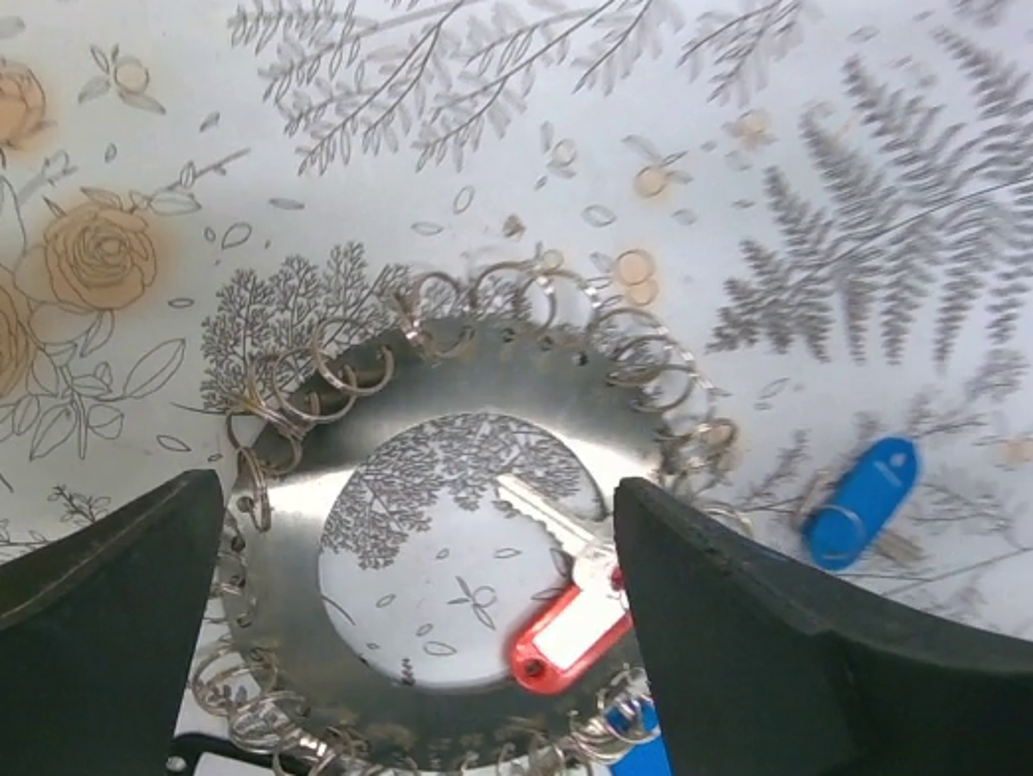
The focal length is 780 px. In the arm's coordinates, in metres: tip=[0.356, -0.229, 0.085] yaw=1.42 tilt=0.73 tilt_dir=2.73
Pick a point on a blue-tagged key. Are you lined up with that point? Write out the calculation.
Blue-tagged key: pixel (869, 491)
Where the gripper would land if it went straight down: (364, 422)
Error right in the picture ~ 0.159 m
Error up in the picture ~ -0.027 m
Picture right, in the arm's axes = (cos(yaw), sin(yaw)) = (cos(1.42), sin(1.42)) = (0.150, 0.989)
Picture up, in the arm's axes = (-sin(yaw), cos(yaw)) = (-0.989, 0.150)
Move = error right * picture right + error up * picture up = 0.159 * (0.150, 0.989) + (-0.027) * (-0.989, 0.150) = (0.051, 0.153) m
Goal = tip + move = (0.356, -0.229) + (0.051, 0.153) = (0.407, -0.076) m
Distance to move = sqrt(0.051**2 + 0.153**2) = 0.161 m
Lined up (within 0.02 m)? 0.161 >= 0.02, so no
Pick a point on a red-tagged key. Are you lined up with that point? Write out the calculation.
Red-tagged key: pixel (576, 630)
Where the gripper would land if it went straight down: (364, 422)
Error right in the picture ~ 0.063 m
Error up in the picture ~ -0.066 m
Picture right, in the arm's axes = (cos(yaw), sin(yaw)) = (cos(1.42), sin(1.42)) = (0.150, 0.989)
Picture up, in the arm's axes = (-sin(yaw), cos(yaw)) = (-0.989, 0.150)
Move = error right * picture right + error up * picture up = 0.063 * (0.150, 0.989) + (-0.066) * (-0.989, 0.150) = (0.075, 0.052) m
Goal = tip + move = (0.356, -0.229) + (0.075, 0.052) = (0.431, -0.177) m
Distance to move = sqrt(0.075**2 + 0.052**2) = 0.091 m
Lined up (within 0.02 m)? 0.091 >= 0.02, so no
